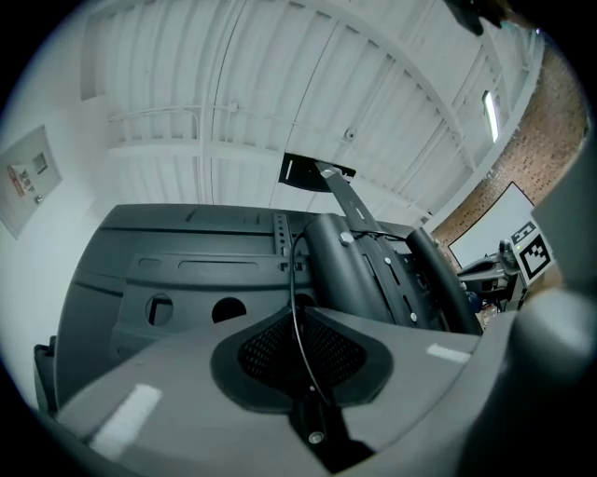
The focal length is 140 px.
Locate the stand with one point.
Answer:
(367, 271)

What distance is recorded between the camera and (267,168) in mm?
1447

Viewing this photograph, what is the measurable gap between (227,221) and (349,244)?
0.850 feet

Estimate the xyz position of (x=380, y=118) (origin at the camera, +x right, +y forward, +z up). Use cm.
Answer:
(88.9, 112.7, 130.8)

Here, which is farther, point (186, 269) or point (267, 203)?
point (267, 203)

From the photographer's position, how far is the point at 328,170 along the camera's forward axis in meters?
0.343

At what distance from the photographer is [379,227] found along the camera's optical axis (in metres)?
0.242

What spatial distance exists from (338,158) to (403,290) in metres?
1.695

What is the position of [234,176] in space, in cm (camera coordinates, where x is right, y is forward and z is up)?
(-72.2, 143.8, 70.2)

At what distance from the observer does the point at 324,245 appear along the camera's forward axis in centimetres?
12.9

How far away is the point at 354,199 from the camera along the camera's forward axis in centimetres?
28.6

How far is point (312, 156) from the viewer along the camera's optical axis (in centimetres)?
142.5

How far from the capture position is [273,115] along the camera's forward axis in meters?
1.035

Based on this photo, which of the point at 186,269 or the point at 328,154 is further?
the point at 328,154

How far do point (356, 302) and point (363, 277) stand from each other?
0.075 ft

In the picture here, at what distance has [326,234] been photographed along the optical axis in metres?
0.132

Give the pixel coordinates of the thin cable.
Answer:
[292,280]

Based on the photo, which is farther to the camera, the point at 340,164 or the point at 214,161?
the point at 340,164

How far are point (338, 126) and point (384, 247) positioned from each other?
1547 millimetres
